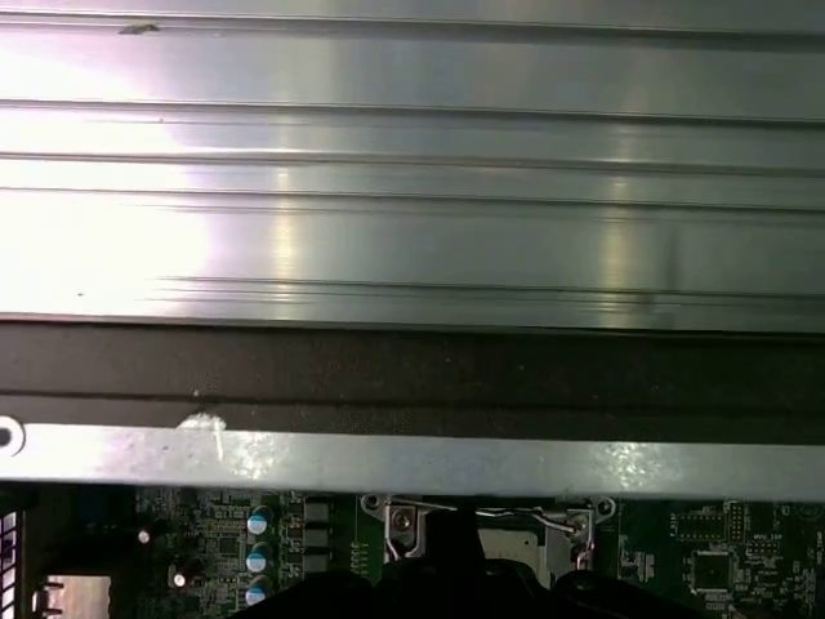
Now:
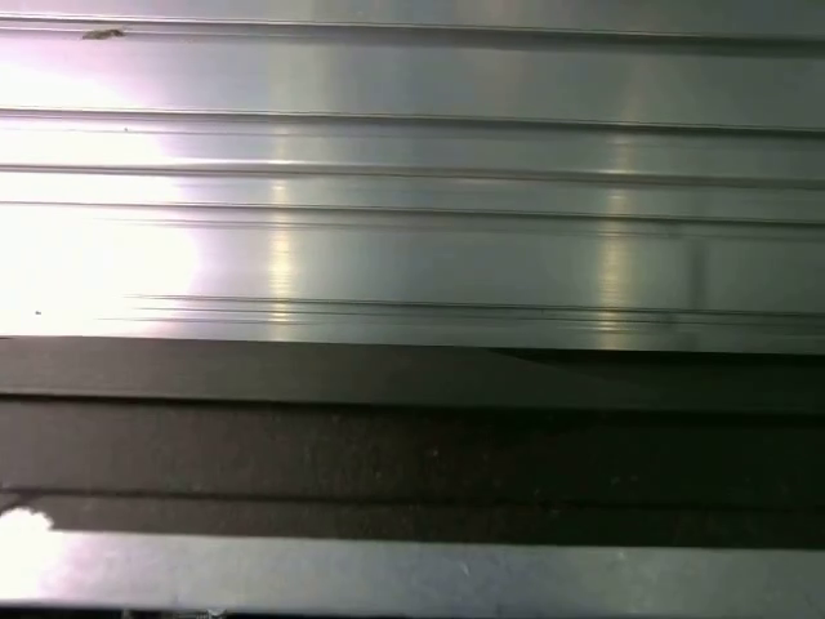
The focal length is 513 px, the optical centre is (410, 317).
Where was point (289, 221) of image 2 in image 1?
[295, 206]
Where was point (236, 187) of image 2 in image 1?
[246, 175]
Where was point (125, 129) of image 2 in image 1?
[138, 118]
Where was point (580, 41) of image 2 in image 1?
[585, 35]
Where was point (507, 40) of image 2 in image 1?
[513, 33]
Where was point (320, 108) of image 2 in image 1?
[329, 99]
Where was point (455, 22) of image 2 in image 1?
[463, 15]
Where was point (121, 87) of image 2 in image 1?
[136, 76]
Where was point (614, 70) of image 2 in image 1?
[618, 63]
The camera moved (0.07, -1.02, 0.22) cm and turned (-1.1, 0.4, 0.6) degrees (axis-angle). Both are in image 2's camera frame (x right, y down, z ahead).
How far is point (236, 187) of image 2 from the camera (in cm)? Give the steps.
Match in image 1: (246, 175)
Lens distortion: small
With the camera's turn undone = (246, 175) rotated by (1.1, -0.4, -0.6) degrees = (240, 166)
Shift in y = 166 - 187 = -21 px
Pixels from centre = 166 - 317 = -151 px
Depth = (focal length · move down - pixels from centre · move ahead) / shift = (513 · (-1.02) - (-151) · 0.22) / (-21) = (-523.26 - (-33.22)) / (-21) = -490.04 / (-21) = 23.3 cm
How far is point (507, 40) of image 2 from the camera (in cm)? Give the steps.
Match in image 1: (513, 33)
Lens distortion: small
With the camera's turn undone = (513, 33) rotated by (1.1, -0.4, -0.6) degrees = (507, 19)
Shift in y = 19 - 40 = -21 px
Pixels from centre = 19 - 317 = -298 px
Depth = (focal length · move down - pixels from centre · move ahead) / shift = (513 · (-1.02) - (-298) · 0.22) / (-21) = (-523.26 - (-65.56)) / (-21) = -457.7 / (-21) = 21.8 cm
